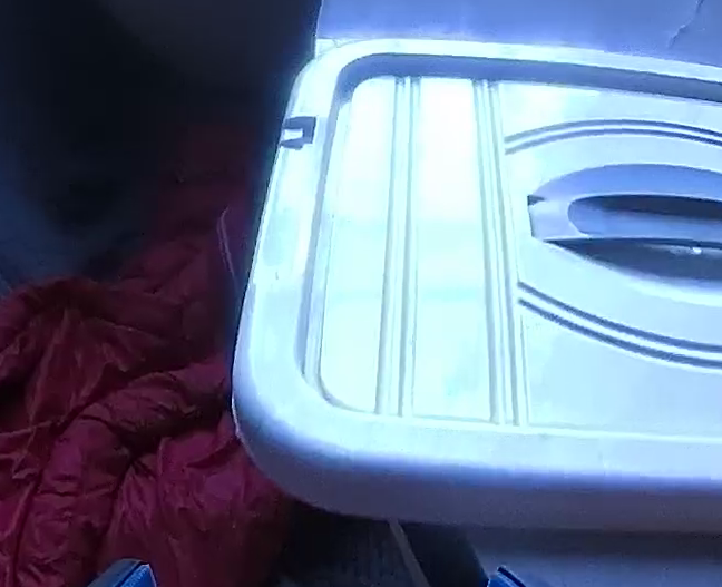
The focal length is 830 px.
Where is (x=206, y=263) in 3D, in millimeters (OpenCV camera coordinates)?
(-113, -23, 609)

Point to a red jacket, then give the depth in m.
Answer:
(50, 456), 0.496 m

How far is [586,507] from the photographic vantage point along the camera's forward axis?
0.717 ft

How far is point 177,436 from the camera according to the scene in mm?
540

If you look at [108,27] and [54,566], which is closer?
[54,566]

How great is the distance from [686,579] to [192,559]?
339mm

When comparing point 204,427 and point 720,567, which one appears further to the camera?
point 204,427

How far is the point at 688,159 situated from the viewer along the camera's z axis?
0.322 meters

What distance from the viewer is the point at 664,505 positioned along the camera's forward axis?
0.711ft

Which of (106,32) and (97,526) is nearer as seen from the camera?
(97,526)

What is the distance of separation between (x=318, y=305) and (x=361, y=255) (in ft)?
0.091

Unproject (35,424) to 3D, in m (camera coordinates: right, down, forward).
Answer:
(-0.211, 0.082, 0.509)

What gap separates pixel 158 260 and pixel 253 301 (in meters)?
0.392

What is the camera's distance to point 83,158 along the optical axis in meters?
0.705

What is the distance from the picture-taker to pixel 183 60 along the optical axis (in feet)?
2.838

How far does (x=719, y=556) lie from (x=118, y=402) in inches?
16.23

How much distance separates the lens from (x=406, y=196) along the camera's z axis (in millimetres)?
303

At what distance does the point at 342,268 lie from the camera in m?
0.277
